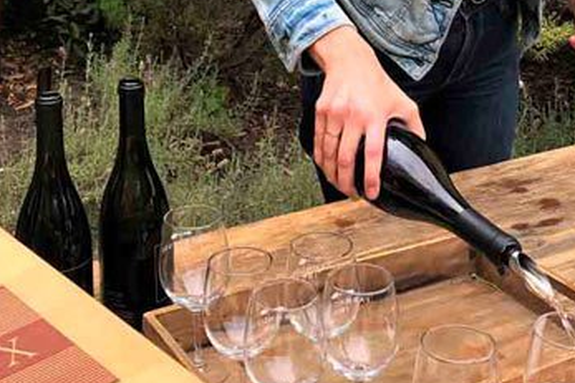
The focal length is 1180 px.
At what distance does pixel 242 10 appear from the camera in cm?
414

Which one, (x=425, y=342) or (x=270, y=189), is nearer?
(x=425, y=342)

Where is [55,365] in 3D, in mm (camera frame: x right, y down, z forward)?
(-215, 162, 1092)

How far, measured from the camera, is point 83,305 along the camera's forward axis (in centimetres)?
119

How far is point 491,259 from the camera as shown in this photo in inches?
55.9

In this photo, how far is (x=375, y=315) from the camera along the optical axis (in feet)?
4.14

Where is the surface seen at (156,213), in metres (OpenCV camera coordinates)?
(-0.17, 0.03, 1.57)

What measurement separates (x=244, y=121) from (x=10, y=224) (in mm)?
1327

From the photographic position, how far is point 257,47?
4.23m

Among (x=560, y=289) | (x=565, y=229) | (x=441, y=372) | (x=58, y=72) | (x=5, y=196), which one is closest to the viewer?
(x=441, y=372)

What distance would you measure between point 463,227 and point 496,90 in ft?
2.72

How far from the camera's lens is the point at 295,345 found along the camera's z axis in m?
1.22

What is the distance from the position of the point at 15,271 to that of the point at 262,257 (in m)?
0.32

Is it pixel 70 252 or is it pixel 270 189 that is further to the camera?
pixel 270 189

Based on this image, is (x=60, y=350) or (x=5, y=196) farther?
(x=5, y=196)

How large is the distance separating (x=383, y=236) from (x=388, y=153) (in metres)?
0.40

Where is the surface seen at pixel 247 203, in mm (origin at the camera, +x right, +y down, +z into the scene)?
(-111, 32, 3279)

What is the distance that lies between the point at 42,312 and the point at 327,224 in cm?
65

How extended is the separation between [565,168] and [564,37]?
2018 mm

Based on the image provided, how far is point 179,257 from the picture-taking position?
1.39 m

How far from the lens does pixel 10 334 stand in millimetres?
1137

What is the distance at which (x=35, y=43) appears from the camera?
15.7 feet

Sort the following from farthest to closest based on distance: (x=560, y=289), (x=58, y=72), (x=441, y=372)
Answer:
(x=58, y=72), (x=560, y=289), (x=441, y=372)
